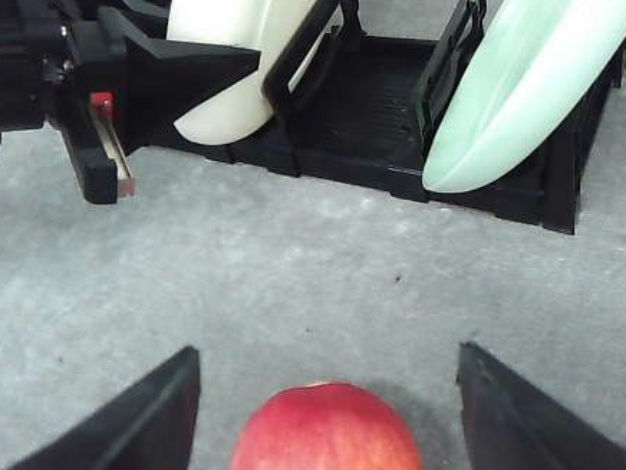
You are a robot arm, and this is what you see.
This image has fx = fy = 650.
Is the spot at pixel (x=290, y=466) at less than 50 cm from the camera?
yes
If I'm looking through this camera, how far away is the spot at pixel (x=213, y=101)? Tell me briefly.
The spot at pixel (x=213, y=101) sits about 33.0 cm away.
Which is closest to the camera between the spot at pixel (x=305, y=33) and the spot at pixel (x=444, y=395)? Tell me briefly.
The spot at pixel (x=444, y=395).
Depth of the spot at pixel (x=486, y=206) from the viewer? Tell me briefly.
Looks like 35.1 cm.
I need the actual distance from the spot at pixel (x=486, y=206) to the spot at pixel (x=257, y=384), not the on-screen one. Tell me briefly.
It comes to 15.4 cm.
In this picture, how far from the camera is the spot at pixel (x=257, y=384)? Tell me briefly.
Looks like 34.1 cm.
